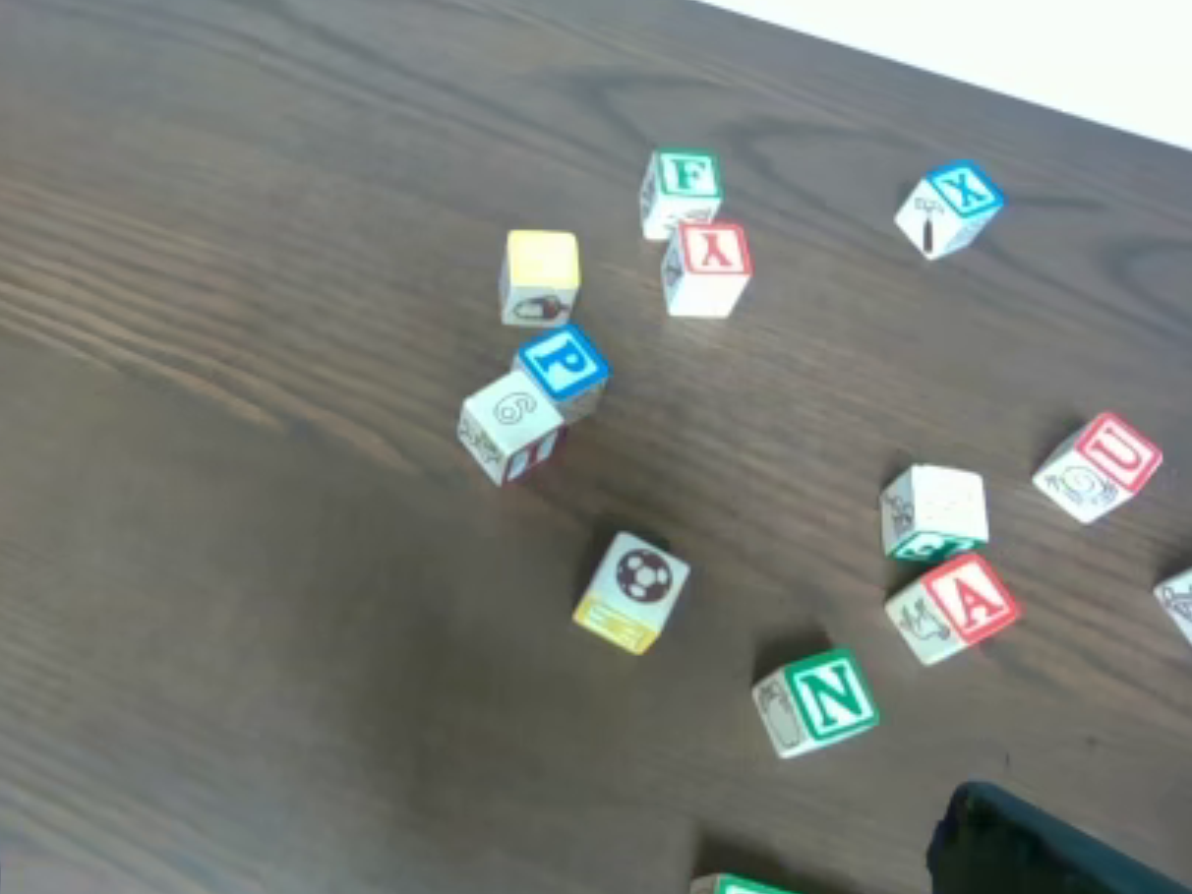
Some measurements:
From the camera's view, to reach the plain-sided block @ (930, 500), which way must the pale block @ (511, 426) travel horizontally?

Right

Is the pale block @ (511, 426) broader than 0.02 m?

Yep

